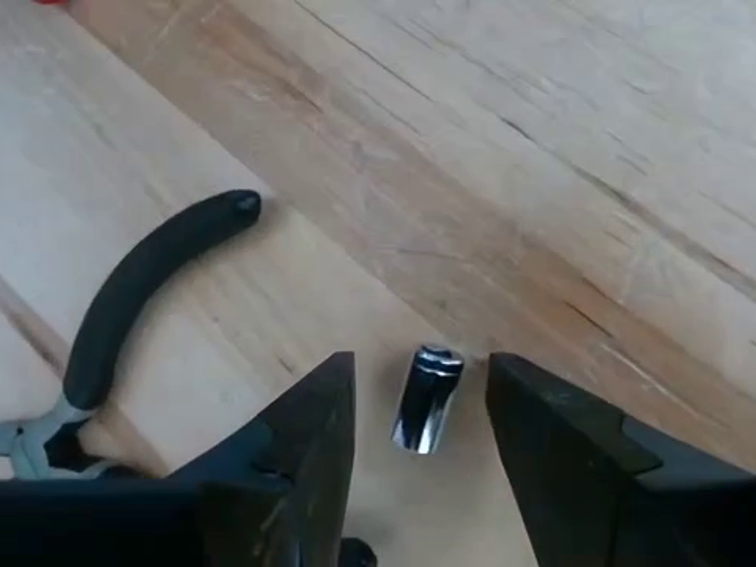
Q1. Edge to edge, how wide is the small metal socket? Use mm.
A1. 10 mm

Q2. What's the real length of the small metal socket, longest dimension? Use mm.
A2. 24 mm

Q3. What's the depth of the small metal socket in this frame? Use mm.
A3. 109 mm

